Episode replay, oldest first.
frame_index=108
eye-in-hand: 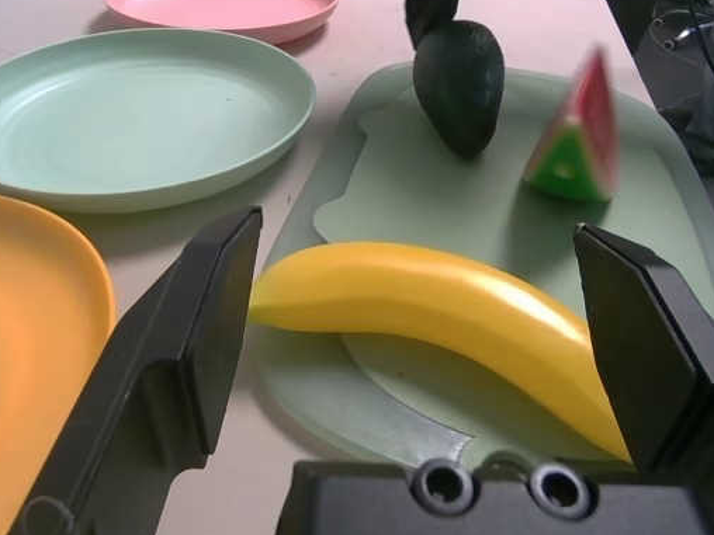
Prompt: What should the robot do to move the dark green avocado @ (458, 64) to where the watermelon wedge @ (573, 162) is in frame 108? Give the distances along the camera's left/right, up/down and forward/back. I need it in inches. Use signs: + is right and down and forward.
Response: (+2.0, +2.3, -1.5)

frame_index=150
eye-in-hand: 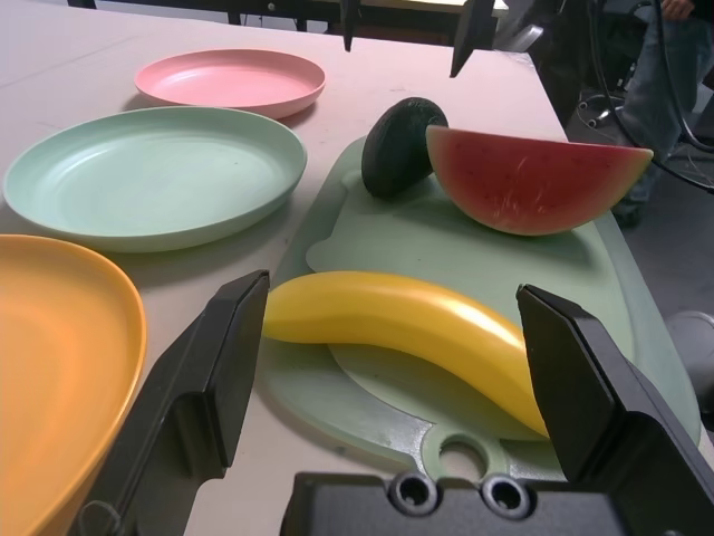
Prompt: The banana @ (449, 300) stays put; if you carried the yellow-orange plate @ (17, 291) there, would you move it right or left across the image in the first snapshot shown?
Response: right

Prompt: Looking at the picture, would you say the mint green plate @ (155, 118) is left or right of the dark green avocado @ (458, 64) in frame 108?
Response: left

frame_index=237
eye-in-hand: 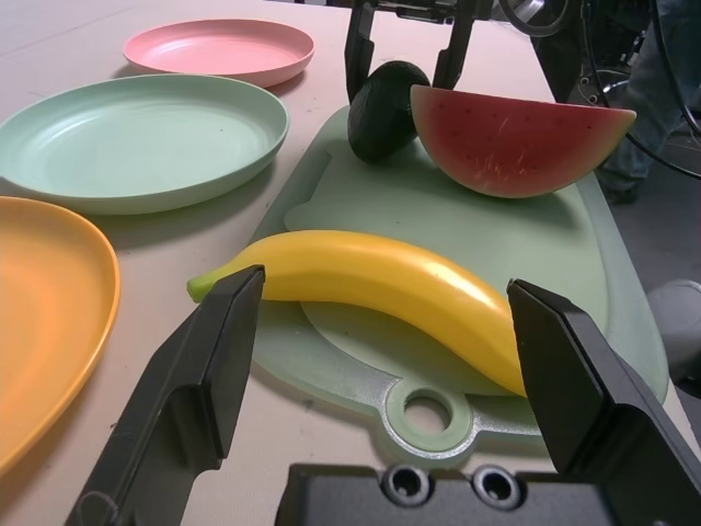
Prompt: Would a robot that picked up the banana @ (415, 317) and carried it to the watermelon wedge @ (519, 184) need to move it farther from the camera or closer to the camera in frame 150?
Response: farther

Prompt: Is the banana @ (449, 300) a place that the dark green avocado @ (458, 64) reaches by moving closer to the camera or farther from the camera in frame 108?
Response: closer

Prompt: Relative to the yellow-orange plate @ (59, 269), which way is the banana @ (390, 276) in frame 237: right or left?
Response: right

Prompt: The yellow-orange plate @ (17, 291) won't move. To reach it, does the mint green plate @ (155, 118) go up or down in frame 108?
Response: down

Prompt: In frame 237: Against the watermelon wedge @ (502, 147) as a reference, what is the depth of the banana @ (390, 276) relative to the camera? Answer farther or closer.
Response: closer

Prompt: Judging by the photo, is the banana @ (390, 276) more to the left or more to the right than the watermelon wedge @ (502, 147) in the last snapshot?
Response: left

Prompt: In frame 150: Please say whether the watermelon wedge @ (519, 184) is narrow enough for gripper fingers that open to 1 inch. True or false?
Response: false

